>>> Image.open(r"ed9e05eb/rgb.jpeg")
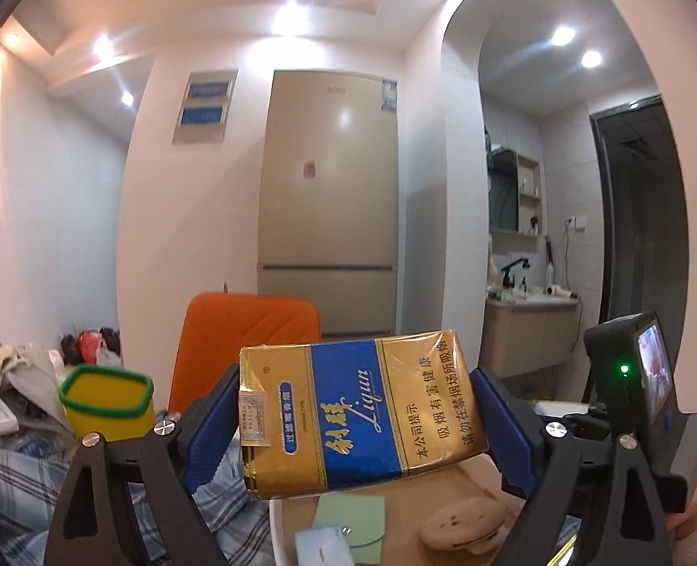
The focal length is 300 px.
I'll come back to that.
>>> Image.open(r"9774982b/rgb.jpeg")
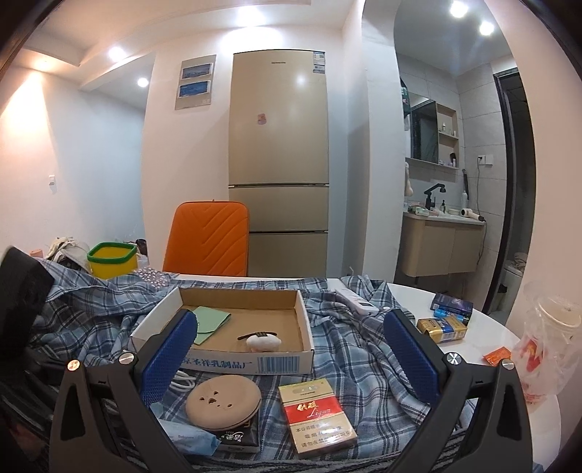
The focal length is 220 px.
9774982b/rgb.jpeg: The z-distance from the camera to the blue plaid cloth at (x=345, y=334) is 32.6cm.
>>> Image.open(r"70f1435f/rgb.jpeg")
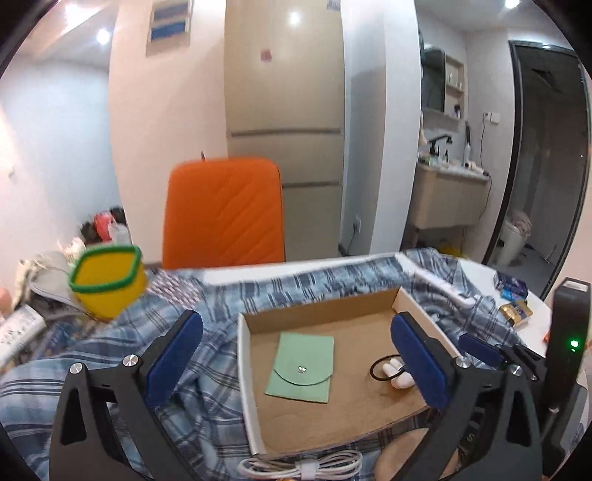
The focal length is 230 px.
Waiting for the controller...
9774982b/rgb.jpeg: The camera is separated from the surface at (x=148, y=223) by 164.7cm.
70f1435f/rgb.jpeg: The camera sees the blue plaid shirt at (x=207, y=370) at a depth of 23.8cm.
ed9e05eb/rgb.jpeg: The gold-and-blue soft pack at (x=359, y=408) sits 9.2cm from the camera.
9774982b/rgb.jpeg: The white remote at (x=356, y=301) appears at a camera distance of 38.0cm.
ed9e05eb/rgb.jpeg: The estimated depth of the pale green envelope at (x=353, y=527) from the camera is 21.1cm.
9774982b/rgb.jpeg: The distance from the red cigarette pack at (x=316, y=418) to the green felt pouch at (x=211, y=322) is 24.0cm.
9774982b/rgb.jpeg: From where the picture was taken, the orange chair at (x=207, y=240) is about 74.4cm away.
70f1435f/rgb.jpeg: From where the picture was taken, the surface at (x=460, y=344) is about 17.7cm away.
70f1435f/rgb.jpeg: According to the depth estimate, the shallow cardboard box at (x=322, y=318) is 31.0cm from the camera.
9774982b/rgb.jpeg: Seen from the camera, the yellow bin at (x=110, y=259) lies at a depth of 39.5cm.
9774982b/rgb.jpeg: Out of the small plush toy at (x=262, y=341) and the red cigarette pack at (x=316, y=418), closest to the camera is the red cigarette pack.
